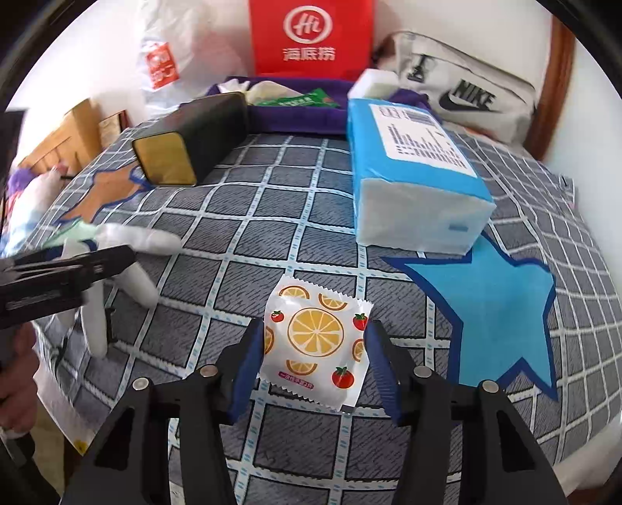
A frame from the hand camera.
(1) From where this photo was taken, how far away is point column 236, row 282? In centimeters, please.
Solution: 14.0 cm
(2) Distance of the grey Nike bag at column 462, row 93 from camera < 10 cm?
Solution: no
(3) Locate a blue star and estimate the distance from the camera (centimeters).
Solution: column 493, row 307, 12.6 cm
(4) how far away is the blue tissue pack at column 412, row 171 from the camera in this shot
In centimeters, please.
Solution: 11.9 cm
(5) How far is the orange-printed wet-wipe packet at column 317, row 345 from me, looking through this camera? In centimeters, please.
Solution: 11.7 cm
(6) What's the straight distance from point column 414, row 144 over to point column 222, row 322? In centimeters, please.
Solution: 16.4 cm
